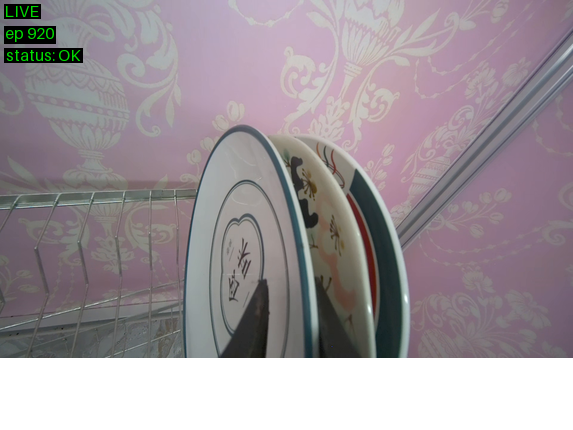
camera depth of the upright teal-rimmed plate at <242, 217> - 16.5 centimetres
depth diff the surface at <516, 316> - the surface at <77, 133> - 11.4 centimetres
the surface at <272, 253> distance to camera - 13.4 centimetres
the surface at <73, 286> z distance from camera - 34.6 centimetres
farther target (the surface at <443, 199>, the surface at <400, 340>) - the surface at <443, 199>
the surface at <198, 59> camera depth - 21.0 centimetres
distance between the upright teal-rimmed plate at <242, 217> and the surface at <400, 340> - 12.1 centimetres
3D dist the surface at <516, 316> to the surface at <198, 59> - 59.6 centimetres
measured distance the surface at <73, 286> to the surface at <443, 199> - 72.2 centimetres
